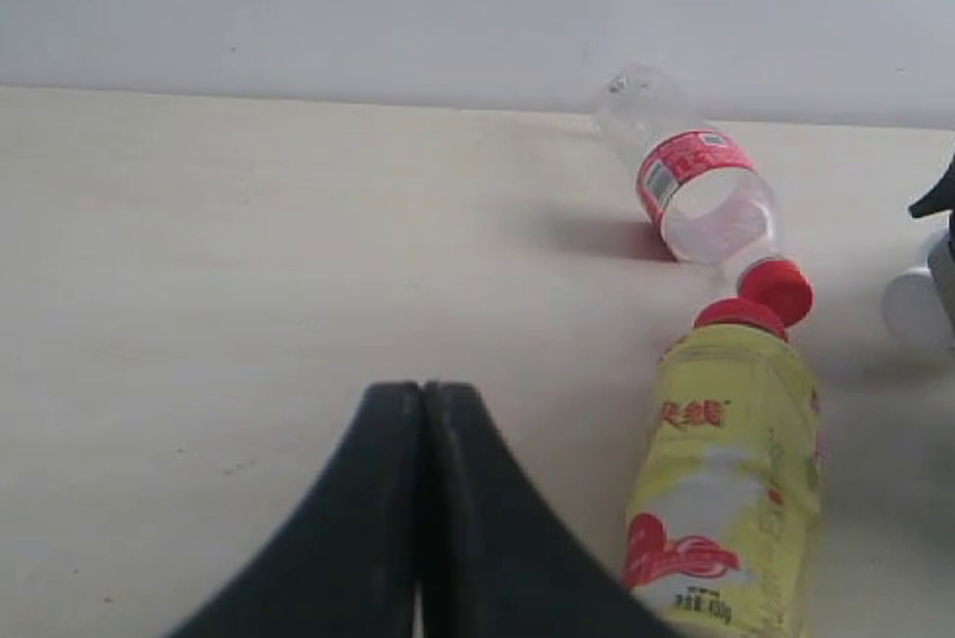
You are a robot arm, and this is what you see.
Gripper needs to face the bottle near (722,521). What's the shift across and up/down?
[A] 3.6 in to the right, then 5.0 in down
[B] 3.6 in to the left, then 5.0 in down
[C] 3.6 in to the left, then 5.0 in up
[D] 3.6 in to the right, then 5.0 in up
Answer:
A
What is the depth gap between the gripper fingertips and the bottle near (722,521), along the approach direction only?
[A] 5.8 in
[B] 9.1 in
Answer:
A
